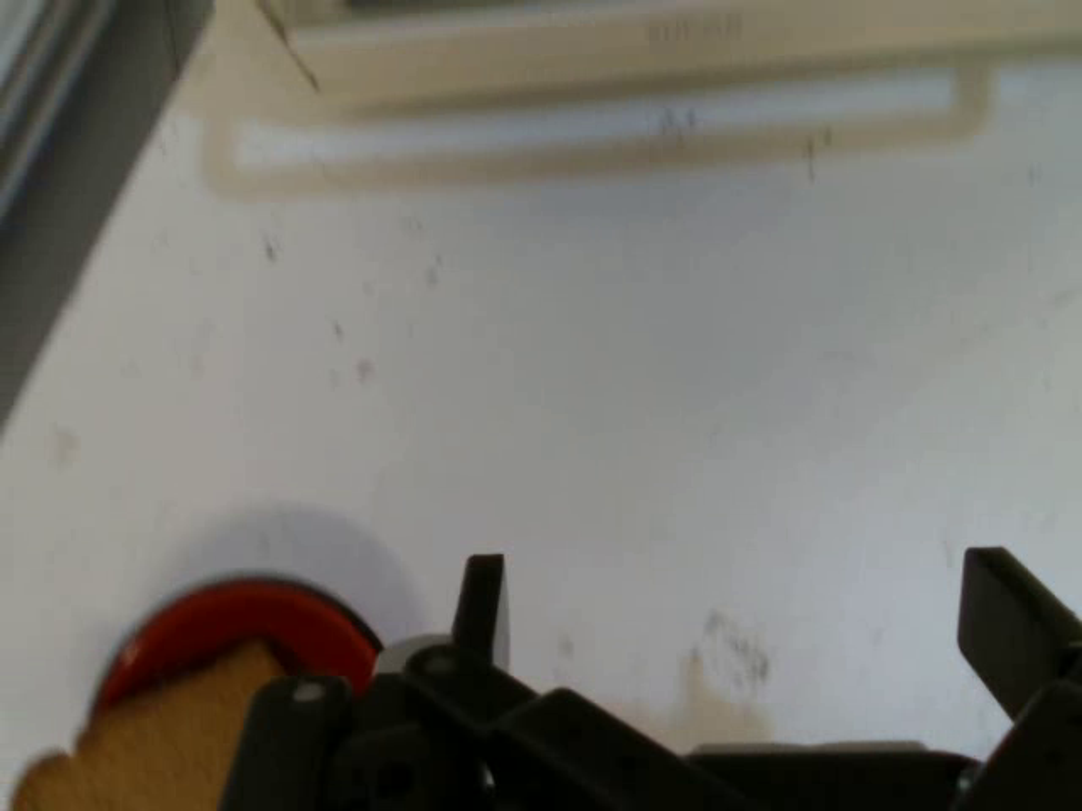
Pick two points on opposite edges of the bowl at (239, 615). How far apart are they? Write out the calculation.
Real size ≈ 11.8 cm
Edges: (119, 651), (366, 624)
Apparent size = sqrt((366 - 119)^2 + (651 - 624)^2) = 248 px
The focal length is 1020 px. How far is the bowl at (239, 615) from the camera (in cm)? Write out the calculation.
Distance = focal length * real size / apparent size = 1020 * 11.8 / 248 = 48.5 cm
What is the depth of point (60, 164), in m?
0.638
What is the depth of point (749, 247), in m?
0.516
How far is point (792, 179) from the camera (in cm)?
52.0
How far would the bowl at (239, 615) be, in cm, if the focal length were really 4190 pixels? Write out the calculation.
Distance = focal length * real size / apparent size = 4190 * 11.8 / 248 = 199.4 cm
